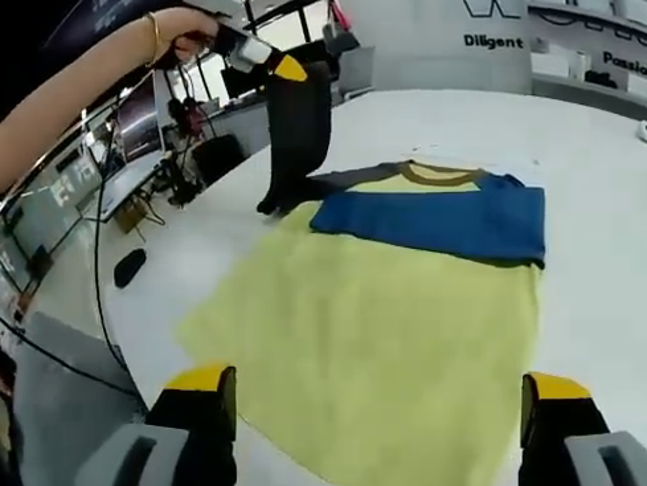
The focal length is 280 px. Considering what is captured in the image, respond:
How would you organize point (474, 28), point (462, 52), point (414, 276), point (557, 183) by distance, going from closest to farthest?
point (414, 276) < point (557, 183) < point (474, 28) < point (462, 52)

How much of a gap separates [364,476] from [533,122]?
74.9cm

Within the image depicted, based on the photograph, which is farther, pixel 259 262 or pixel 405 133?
pixel 405 133

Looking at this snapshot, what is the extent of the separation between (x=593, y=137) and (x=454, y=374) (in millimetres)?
645

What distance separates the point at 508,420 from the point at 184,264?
1.587 ft

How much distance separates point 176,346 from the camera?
0.977 ft

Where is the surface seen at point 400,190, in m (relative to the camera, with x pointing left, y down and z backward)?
(-0.111, -0.078, -0.393)

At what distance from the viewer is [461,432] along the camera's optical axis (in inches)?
5.69

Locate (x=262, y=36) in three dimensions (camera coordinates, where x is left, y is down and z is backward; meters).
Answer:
(1.108, -3.163, -3.398)

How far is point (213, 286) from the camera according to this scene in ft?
1.189

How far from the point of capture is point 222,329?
0.967ft

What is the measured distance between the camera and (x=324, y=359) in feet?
0.755

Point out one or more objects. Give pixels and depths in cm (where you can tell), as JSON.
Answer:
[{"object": "white table", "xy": [635, 260]}, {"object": "yellow-green T-shirt", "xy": [384, 326], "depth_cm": 23.6}, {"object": "brown collar", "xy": [434, 174], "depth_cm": 40.1}, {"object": "blue chest band", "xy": [443, 223]}]

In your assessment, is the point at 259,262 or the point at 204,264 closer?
the point at 259,262

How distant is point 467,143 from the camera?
46.4cm

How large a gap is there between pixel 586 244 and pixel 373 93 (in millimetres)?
1056

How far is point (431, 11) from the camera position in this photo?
1694 mm

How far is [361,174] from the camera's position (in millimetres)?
463
